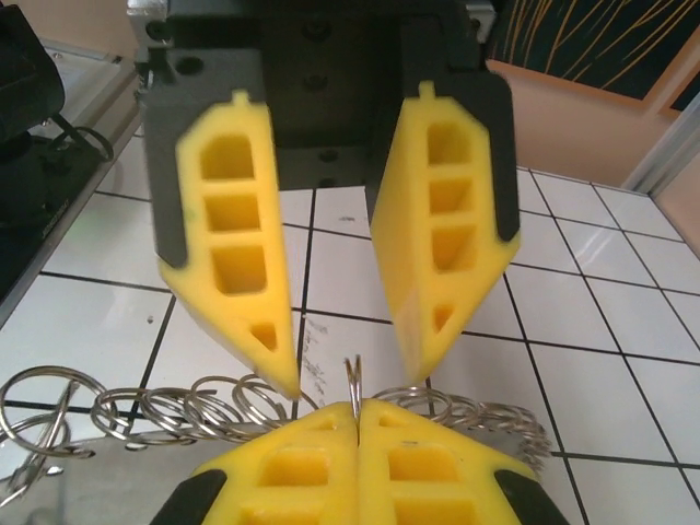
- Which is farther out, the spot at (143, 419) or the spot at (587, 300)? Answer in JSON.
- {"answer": "spot at (587, 300)"}
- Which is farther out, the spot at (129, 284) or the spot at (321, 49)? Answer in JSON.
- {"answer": "spot at (129, 284)"}
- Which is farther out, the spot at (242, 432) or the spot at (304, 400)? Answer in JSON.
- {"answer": "spot at (304, 400)"}
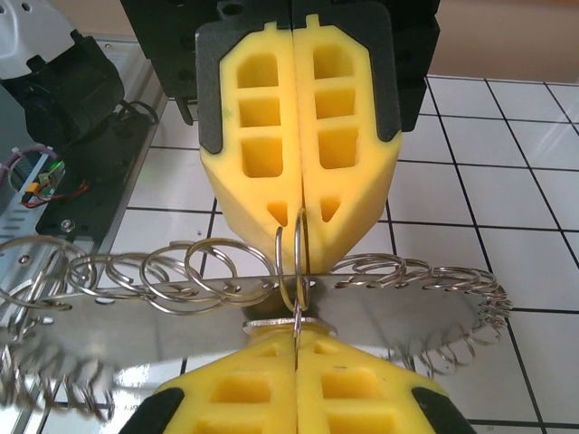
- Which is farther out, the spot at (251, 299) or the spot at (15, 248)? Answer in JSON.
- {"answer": "spot at (15, 248)"}
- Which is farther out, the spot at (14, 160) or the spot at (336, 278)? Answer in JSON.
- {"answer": "spot at (14, 160)"}
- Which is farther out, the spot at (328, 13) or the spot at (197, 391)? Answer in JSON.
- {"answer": "spot at (328, 13)"}
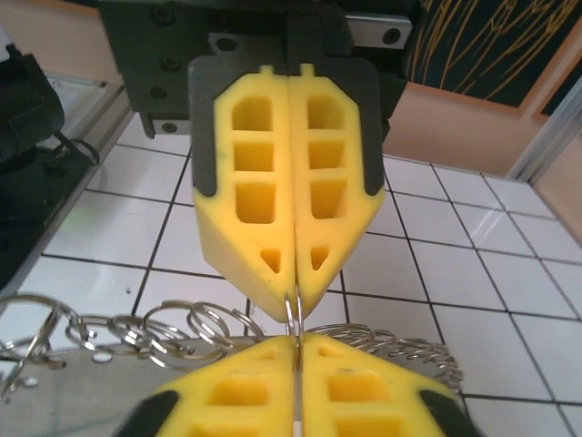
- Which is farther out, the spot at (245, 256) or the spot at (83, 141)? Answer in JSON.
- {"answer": "spot at (83, 141)"}
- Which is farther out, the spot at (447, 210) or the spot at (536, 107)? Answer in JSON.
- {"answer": "spot at (536, 107)"}
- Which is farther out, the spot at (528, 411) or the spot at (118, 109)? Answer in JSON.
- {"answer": "spot at (118, 109)"}
